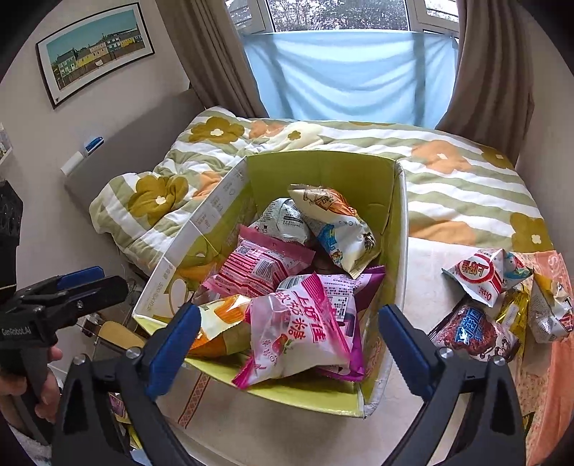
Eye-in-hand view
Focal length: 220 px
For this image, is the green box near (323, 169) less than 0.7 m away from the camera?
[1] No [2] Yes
[2]
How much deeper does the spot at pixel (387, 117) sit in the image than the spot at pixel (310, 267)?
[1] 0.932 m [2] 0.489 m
[1]
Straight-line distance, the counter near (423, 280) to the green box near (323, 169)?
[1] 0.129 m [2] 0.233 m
[2]
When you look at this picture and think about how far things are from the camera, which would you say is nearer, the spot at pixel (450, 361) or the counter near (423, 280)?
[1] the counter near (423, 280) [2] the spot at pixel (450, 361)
[2]
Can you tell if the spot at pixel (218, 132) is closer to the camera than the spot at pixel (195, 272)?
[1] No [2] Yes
[1]
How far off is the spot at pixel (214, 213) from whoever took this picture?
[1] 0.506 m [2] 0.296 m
[2]
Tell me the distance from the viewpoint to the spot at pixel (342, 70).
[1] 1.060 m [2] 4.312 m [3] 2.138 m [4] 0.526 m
[1]
